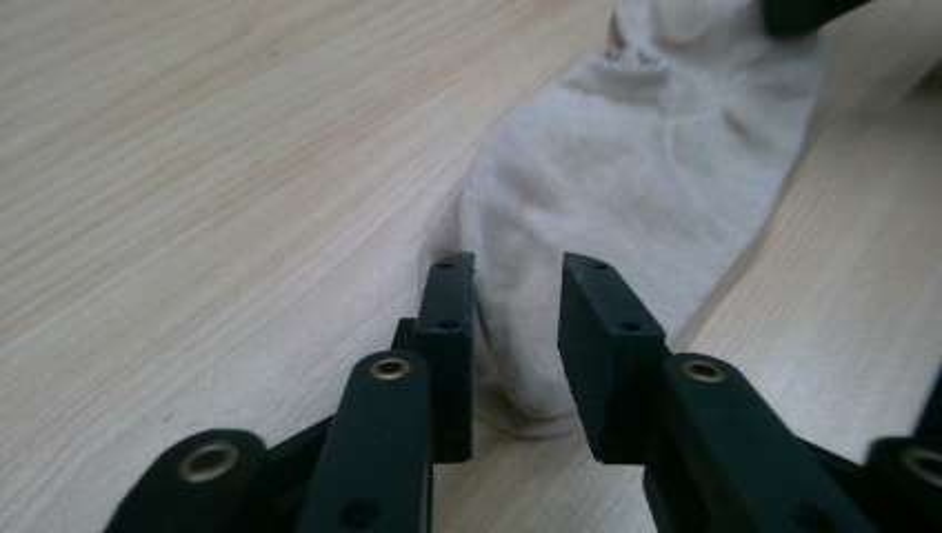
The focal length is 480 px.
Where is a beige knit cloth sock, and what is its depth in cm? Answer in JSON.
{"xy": [629, 172], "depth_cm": 16.5}
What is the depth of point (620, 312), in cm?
7.9
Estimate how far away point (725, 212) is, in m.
0.161
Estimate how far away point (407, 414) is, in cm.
6.0
